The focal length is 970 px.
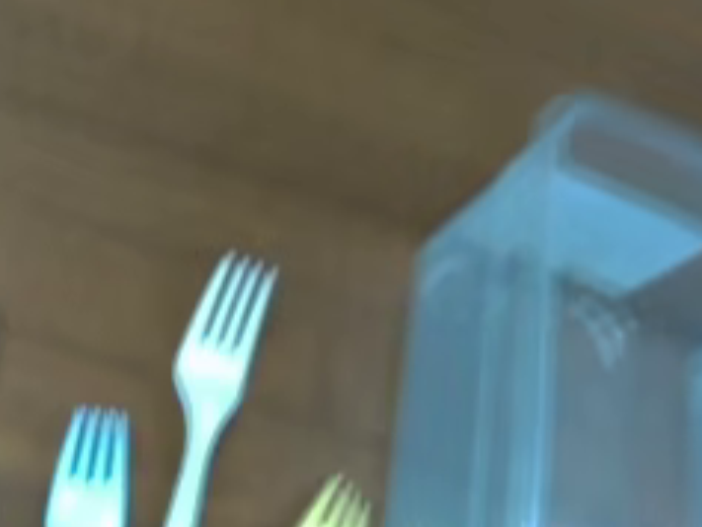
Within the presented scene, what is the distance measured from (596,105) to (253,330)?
148 millimetres

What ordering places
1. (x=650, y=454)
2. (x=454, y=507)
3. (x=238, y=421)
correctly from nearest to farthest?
(x=238, y=421) < (x=454, y=507) < (x=650, y=454)

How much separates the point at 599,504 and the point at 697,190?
0.13 metres

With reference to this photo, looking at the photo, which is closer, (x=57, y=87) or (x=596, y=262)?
(x=57, y=87)

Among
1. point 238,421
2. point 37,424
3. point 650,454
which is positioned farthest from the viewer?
point 650,454

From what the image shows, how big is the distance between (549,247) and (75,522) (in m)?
0.18

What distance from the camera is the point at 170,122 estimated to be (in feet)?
1.28

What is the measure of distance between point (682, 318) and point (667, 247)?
0.194 feet

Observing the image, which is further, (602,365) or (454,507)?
(602,365)

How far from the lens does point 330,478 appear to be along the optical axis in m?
0.36

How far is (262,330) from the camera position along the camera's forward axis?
0.37 m

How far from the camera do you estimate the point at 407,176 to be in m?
0.44

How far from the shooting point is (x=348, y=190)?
42.2 cm

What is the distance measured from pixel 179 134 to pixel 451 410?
15.9 centimetres

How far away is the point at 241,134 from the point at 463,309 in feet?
0.40

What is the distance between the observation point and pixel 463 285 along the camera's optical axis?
0.43m

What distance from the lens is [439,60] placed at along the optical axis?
482 millimetres

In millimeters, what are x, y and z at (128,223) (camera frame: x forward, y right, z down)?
(363, -86, -15)

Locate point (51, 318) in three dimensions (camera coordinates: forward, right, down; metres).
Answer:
(0.332, -0.107, 0.020)

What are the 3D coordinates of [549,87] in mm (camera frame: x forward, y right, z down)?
(513, 98, -89)

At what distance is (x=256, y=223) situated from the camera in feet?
1.29

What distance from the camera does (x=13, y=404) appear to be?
31.3 centimetres

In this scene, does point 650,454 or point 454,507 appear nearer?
point 454,507
